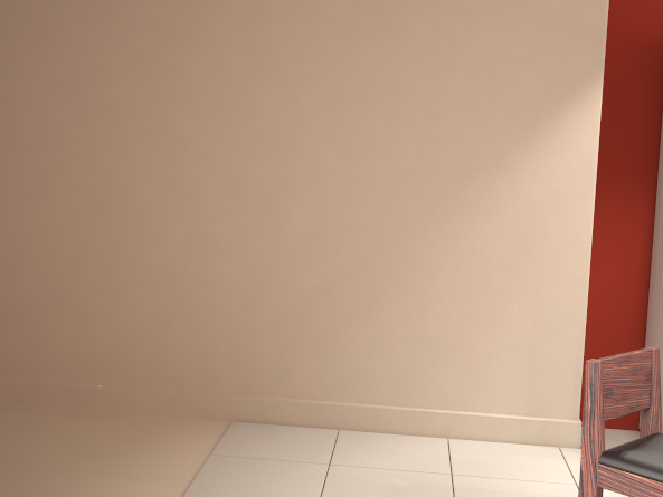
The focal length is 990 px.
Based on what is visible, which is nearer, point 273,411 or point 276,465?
point 276,465

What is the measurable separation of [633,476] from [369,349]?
2870 mm

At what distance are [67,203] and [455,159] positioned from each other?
2.20m

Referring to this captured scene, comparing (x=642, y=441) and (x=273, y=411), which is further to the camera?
(x=273, y=411)

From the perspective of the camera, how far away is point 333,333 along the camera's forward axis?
5.57m

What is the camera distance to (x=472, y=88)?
536cm

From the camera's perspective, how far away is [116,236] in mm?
5619

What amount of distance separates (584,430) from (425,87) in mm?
2893

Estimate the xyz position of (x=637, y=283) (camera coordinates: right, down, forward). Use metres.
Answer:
(1.79, 0.20, 5.83)

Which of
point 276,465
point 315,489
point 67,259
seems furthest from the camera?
point 67,259

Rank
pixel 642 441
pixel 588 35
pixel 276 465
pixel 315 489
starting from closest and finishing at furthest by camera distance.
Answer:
pixel 642 441 → pixel 315 489 → pixel 276 465 → pixel 588 35

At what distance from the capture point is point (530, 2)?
529 cm

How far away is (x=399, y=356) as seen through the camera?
5553 mm

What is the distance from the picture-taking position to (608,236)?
5809 mm

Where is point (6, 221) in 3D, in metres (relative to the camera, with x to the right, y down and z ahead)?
(-1.87, -0.15, 5.67)

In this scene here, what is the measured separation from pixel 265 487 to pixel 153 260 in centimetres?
160

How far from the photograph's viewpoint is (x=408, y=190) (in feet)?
17.9

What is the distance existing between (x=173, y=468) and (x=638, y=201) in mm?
3028

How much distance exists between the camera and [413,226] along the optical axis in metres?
5.47

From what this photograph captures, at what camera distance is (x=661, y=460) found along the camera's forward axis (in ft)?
9.10

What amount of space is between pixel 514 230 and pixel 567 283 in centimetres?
40

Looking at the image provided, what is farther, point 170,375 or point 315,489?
point 170,375

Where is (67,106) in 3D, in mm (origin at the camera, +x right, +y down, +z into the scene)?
(-1493, -804, 5568)
